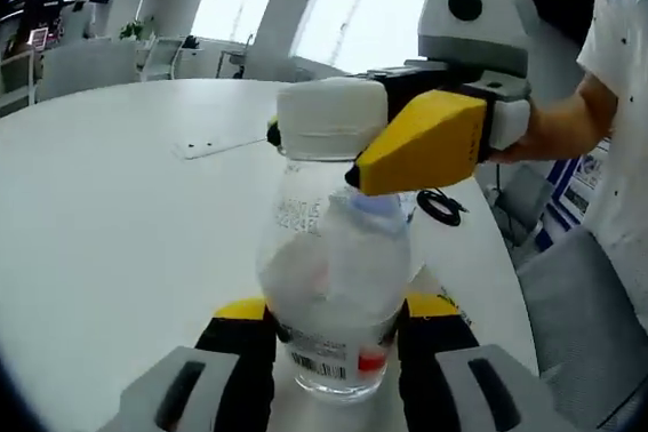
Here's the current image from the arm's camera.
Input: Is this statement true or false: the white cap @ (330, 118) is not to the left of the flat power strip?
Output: true
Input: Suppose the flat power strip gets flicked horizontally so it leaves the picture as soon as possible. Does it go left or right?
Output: left
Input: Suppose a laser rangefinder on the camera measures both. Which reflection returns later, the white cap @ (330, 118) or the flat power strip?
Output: the flat power strip
